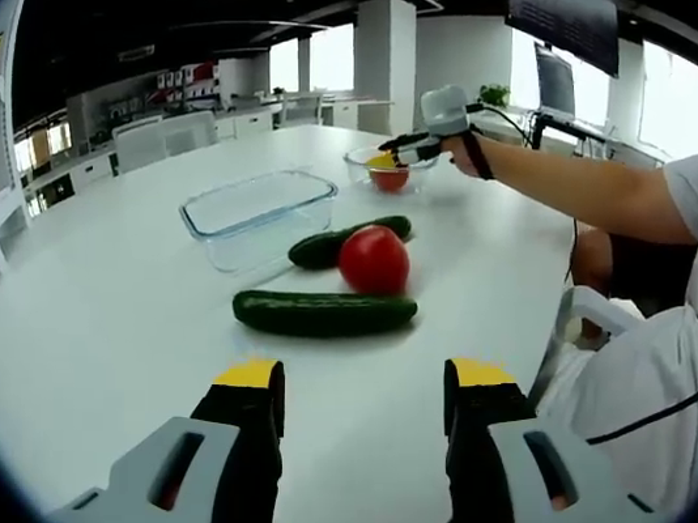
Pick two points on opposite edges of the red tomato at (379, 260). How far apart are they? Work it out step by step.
True size ≈ 6.3 cm
Endpoints: (339, 260), (408, 260)
Size in pixels = 408 - 339 = 69 px
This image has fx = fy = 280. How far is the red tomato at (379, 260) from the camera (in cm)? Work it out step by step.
Distance from the camera = focal length × true size / size in pixels = 280 × 6.3 / 69 = 25.6 cm
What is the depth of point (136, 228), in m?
0.376
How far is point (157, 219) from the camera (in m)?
0.408
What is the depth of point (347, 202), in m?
0.463
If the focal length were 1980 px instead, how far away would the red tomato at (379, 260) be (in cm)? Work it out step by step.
Distance from the camera = focal length × true size / size in pixels = 1980 × 6.3 / 69 = 180.8 cm
